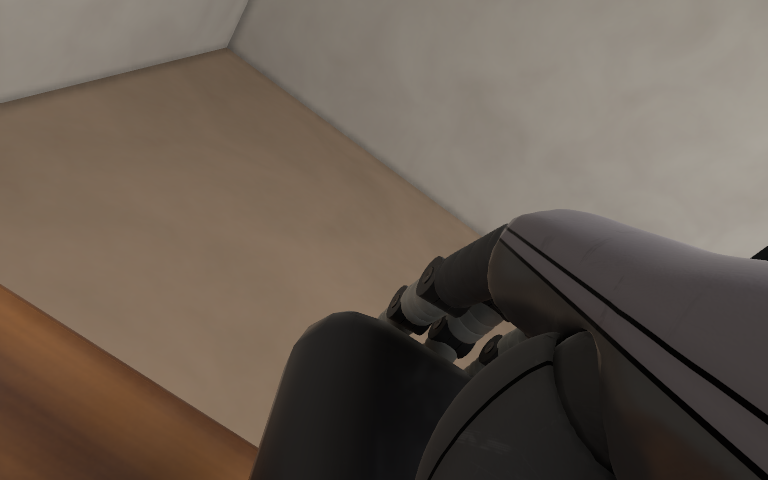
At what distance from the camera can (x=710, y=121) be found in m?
2.217

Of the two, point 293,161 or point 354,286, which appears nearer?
point 354,286

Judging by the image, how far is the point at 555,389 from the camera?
0.072m

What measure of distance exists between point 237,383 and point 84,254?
0.481 metres

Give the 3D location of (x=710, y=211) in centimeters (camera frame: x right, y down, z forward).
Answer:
(157.8, -13.8, 239.6)

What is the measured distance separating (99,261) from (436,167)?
173.2 centimetres

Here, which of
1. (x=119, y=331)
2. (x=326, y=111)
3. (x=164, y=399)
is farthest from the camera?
(x=326, y=111)

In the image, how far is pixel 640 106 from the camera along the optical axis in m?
2.248

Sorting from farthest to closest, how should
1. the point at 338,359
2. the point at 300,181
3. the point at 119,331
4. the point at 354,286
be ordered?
the point at 300,181 > the point at 354,286 > the point at 119,331 > the point at 338,359

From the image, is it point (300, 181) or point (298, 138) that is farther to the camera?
point (298, 138)

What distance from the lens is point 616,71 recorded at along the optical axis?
2203 millimetres

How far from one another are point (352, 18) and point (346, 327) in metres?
2.422

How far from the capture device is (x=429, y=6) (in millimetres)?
2237

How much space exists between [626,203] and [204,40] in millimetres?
2152

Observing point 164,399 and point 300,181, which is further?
point 300,181

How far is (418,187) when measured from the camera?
2.648 m

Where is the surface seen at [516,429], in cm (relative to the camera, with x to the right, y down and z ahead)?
(1.9, 2.7, 7.2)

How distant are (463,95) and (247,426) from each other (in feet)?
5.975

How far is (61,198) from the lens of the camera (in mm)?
1268

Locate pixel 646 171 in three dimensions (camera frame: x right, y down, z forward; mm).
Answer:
(1256, -328, 2372)

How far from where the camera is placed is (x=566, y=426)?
0.069 metres

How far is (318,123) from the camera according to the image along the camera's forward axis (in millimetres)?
2507

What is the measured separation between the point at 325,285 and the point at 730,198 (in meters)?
2.000
